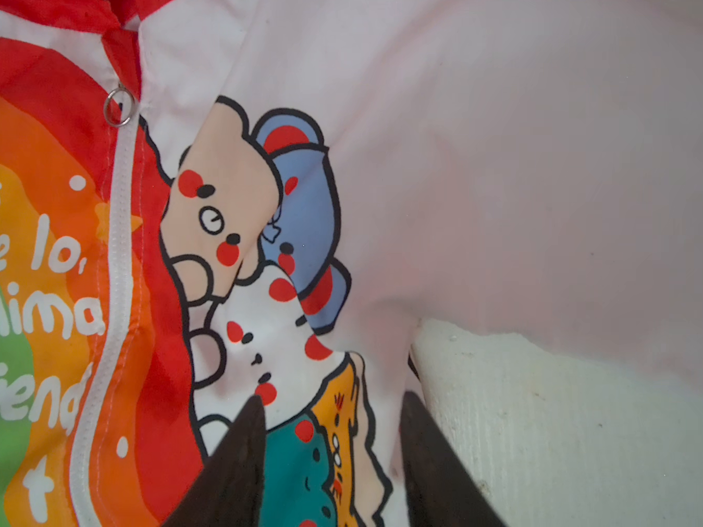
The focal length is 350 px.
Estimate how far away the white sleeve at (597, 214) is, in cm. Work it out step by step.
Physical span ~ 15.2 cm
Opposite edges: (568, 352), (643, 4)
Span in the image = sqrt((643 - 568)**2 + (352 - 4)**2) = 356 px
Distance from the camera = focal length * physical span / span in the image = 350 * 15.2 / 356 = 14.9 cm
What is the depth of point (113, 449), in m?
0.18
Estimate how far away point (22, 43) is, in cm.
20.1
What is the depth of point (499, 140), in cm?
16.5
